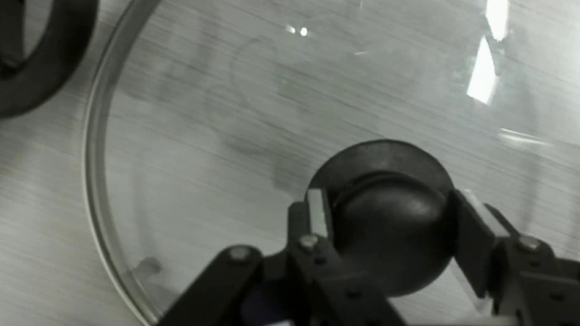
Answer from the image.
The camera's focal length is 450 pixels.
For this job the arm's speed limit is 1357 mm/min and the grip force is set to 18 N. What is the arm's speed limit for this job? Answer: The arm's speed limit is 1357 mm/min.
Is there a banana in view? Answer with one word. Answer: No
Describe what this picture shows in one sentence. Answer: A gripper's dark fingers are on either side of the round black knob of a clear glass lid, above a pale, streaked surface, with a dark curved object in the top left corner.
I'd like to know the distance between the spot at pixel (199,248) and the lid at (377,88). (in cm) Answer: 13 centimeters
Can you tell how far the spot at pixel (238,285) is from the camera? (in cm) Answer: 11 centimeters
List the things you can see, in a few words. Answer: Glass lid with black knob, gripper fingers, dark curved object, pale streaked surface
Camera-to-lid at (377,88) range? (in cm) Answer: 23 centimeters
